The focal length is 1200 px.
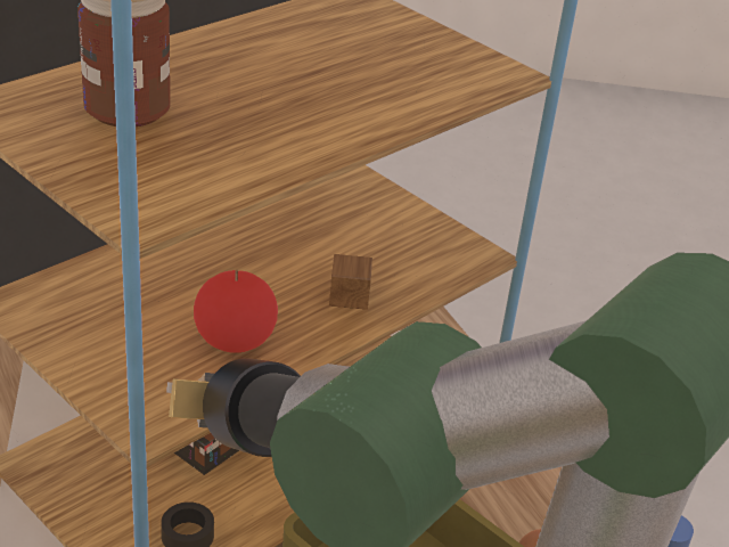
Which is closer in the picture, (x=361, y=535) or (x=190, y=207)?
(x=361, y=535)

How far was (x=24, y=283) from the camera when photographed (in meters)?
1.08

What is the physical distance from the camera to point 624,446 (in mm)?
557

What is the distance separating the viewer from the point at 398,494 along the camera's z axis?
1.778ft

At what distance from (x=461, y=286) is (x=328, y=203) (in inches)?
7.20

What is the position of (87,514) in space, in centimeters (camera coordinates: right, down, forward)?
(-26.0, 22.5, 112.5)

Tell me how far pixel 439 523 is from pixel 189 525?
0.23 m

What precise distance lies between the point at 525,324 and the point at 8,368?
151.9cm

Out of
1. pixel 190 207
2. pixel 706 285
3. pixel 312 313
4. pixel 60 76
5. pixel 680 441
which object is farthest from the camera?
pixel 312 313

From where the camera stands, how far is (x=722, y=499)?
2.23 metres

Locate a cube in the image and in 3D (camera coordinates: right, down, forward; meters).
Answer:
(351, 282), at (-0.012, 0.008, 1.075)

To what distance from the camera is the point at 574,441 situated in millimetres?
562

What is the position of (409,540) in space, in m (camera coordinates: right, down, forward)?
(0.021, 0.125, 0.561)

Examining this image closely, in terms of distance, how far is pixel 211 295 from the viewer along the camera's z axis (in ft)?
3.27

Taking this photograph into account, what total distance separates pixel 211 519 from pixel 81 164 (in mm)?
384

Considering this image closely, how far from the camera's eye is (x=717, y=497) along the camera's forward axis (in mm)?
2238

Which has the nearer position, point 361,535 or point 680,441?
point 680,441

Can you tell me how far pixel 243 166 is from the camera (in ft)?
2.96
